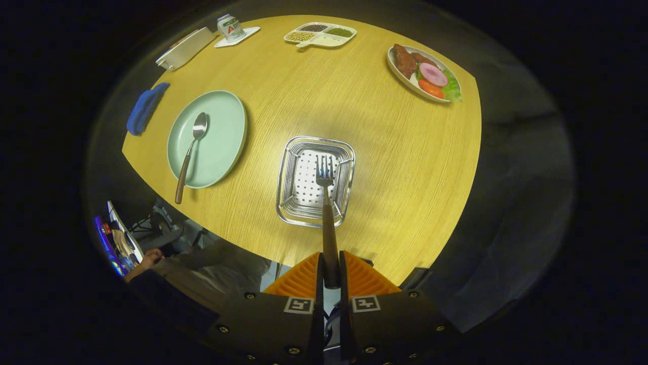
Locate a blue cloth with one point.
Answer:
(146, 107)

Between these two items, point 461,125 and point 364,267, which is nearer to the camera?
point 364,267

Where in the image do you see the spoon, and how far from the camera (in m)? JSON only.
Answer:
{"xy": [200, 126], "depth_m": 0.233}

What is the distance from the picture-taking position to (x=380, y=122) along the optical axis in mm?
260

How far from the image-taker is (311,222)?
0.269 meters

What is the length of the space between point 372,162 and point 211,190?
0.971ft

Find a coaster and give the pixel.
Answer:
[249,32]

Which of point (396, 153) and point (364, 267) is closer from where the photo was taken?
point (364, 267)

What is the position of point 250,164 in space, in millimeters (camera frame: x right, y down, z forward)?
(-130, -47, 255)

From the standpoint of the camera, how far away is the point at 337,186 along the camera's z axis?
0.264 meters

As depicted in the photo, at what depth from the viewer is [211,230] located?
26.0cm

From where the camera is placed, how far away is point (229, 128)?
0.243m

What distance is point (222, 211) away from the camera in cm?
25.8

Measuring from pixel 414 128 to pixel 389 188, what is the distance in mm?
144

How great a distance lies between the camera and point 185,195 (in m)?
0.251

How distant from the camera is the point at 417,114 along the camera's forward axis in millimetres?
261

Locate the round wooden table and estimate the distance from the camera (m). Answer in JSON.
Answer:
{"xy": [395, 151], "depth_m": 0.264}

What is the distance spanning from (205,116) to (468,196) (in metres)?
0.595

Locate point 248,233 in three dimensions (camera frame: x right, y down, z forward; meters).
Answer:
(-0.141, 0.091, 0.263)

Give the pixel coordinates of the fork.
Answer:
(325, 193)

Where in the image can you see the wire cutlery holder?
(289, 175)

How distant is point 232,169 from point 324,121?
7.28 inches
